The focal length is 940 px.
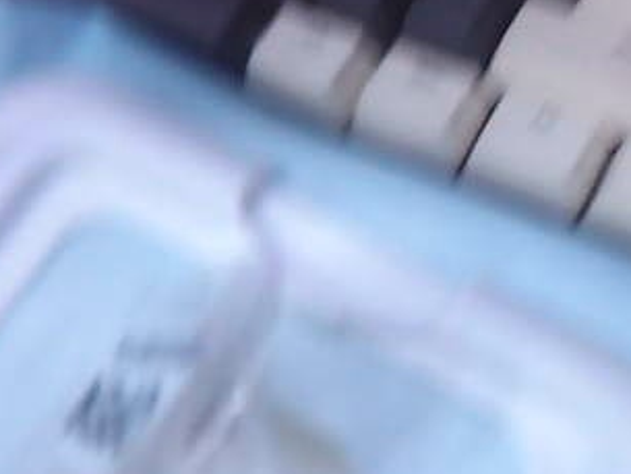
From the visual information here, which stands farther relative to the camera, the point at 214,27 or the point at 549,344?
the point at 214,27

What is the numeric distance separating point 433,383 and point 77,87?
77 mm

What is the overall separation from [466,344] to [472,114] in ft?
0.165

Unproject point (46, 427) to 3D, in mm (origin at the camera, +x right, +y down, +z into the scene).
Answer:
(-39, 28, 141)

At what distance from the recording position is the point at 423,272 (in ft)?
0.473

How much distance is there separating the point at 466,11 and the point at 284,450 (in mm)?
89

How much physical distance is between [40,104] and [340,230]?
0.178 ft

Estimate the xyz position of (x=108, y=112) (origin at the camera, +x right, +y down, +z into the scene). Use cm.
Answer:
(-3.3, -2.0, 16.0)

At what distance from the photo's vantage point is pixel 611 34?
16.9 cm

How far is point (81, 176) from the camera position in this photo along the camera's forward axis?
0.158 meters

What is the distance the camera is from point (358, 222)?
0.495 ft

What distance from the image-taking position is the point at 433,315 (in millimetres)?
140

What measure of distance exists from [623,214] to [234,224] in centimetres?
6.4

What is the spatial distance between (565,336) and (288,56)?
0.261 ft

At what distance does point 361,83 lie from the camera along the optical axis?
0.589 feet

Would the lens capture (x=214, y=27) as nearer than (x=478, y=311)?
No

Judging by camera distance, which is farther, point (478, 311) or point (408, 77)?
point (408, 77)

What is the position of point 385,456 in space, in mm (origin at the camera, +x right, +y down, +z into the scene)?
(10, 31, 133)

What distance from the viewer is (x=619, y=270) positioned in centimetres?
14.4

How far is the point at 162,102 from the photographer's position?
16.7cm

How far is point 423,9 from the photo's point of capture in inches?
7.08
